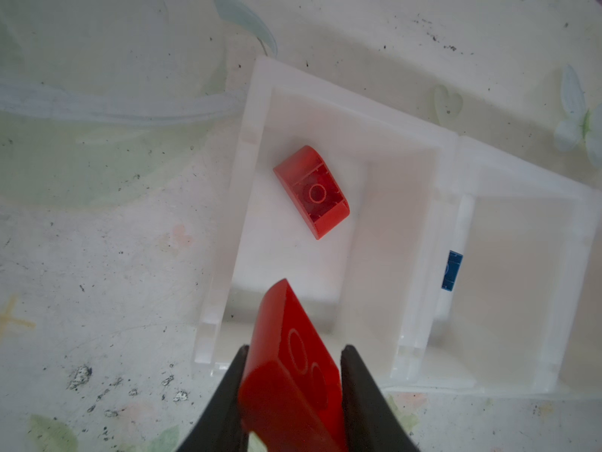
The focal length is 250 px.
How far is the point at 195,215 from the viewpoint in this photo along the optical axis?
0.617ft

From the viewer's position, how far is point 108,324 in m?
0.181

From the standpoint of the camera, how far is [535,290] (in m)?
0.191

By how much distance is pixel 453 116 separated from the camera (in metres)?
0.236

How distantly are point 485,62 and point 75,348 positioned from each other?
0.408 metres

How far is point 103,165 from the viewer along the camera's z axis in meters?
0.170

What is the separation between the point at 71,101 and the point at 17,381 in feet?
0.587

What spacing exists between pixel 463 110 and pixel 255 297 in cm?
24.9

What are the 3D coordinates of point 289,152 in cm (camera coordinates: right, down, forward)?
(-0.9, -5.4, 19.7)

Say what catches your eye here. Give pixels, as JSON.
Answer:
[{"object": "red lego", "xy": [286, 391]}]

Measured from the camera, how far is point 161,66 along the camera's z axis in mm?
172

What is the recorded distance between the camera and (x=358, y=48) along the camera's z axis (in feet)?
0.675

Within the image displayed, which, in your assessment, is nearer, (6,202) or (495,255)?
(6,202)

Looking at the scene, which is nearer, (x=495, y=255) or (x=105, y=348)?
(x=105, y=348)

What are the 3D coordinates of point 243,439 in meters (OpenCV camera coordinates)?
(-0.015, 0.051, 0.066)

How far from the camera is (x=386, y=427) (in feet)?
0.203

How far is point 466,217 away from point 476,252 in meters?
0.033
